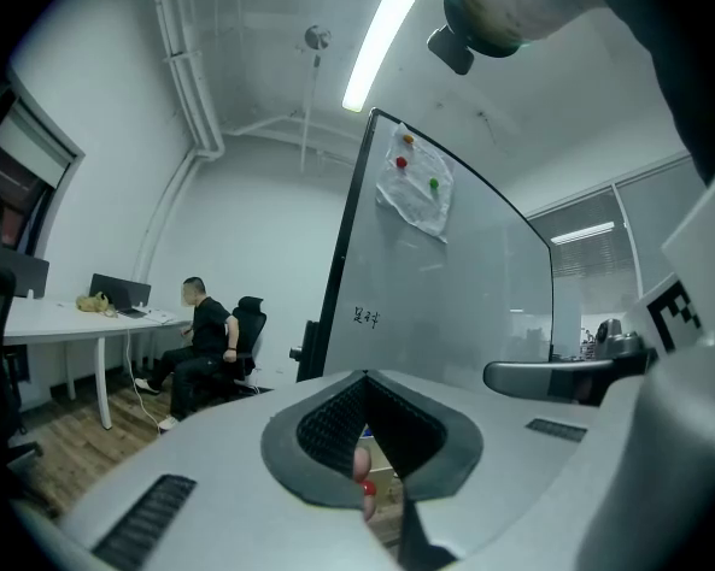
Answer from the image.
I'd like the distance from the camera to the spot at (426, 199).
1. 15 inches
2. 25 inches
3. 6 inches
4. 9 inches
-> 1
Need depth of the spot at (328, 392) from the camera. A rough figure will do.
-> 3 inches.
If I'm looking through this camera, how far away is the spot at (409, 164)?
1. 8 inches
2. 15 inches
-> 2
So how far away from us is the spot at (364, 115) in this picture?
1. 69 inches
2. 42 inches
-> 1
